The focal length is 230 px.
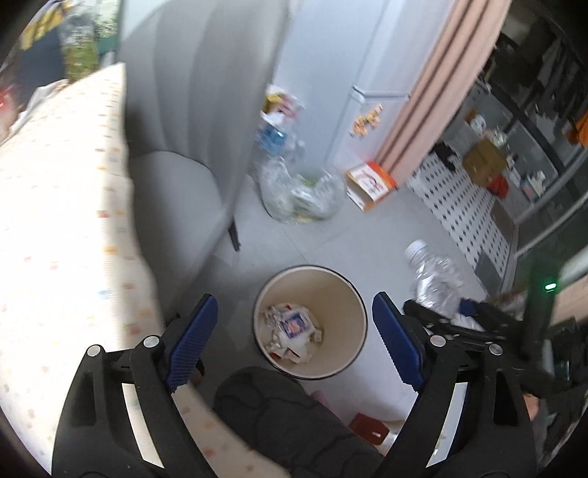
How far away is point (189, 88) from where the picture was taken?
0.41 meters

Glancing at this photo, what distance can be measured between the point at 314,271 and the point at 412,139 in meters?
0.99

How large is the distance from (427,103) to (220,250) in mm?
1189

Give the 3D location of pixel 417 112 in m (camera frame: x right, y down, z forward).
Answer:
(0.622, -0.621, 0.892)

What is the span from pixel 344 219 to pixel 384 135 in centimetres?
51.5

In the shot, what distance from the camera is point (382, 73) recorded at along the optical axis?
0.61m

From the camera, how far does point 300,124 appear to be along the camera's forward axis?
1.00 m

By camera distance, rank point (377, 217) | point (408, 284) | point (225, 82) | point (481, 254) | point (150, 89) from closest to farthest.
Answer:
1. point (225, 82)
2. point (150, 89)
3. point (408, 284)
4. point (377, 217)
5. point (481, 254)

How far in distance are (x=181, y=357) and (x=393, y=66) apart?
960mm

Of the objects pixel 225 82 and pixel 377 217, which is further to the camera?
pixel 377 217

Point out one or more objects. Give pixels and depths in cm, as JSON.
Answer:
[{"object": "cream trash bin", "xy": [348, 290], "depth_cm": 48.5}]

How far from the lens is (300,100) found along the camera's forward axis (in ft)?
2.98

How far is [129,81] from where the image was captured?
35.6cm

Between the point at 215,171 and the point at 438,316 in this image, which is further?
the point at 215,171

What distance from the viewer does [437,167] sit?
167.2cm

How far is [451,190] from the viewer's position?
1542 mm

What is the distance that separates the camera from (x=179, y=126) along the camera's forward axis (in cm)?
48.7

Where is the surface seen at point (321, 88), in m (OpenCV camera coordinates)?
(0.115, -0.607, 0.785)
